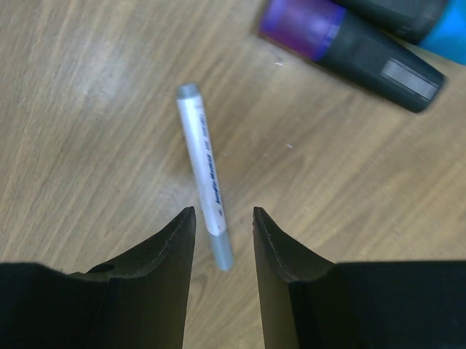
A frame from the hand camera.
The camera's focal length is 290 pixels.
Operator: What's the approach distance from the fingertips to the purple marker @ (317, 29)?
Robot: The along-axis distance from the fingertips to the purple marker works out to 5.9 cm.
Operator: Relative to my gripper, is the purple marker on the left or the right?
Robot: Relative to the end effector, the purple marker falls on the right.
